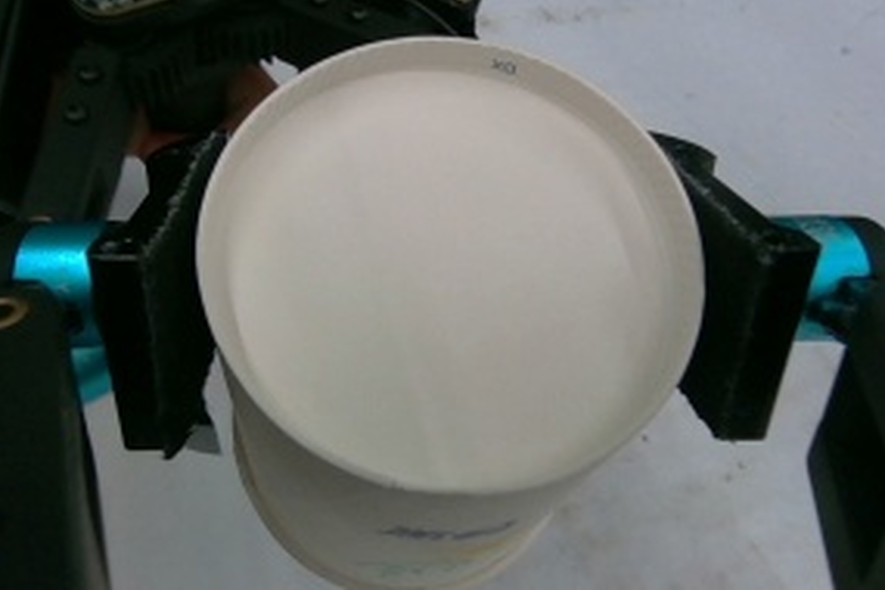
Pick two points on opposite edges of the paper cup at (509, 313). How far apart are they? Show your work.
Physical size ≈ 5.8 cm
Edges: (209, 313), (700, 313)
Size in the image = 700 − 209 = 491 px
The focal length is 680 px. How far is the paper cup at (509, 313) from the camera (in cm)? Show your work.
Depth = focal length × physical size ÷ size in the image = 680 × 5.8 ÷ 491 = 8.0 cm
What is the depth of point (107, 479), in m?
0.23
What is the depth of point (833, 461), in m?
0.07
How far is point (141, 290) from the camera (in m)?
0.08
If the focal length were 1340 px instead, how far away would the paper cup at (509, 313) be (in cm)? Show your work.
Depth = focal length × physical size ÷ size in the image = 1340 × 5.8 ÷ 491 = 15.8 cm
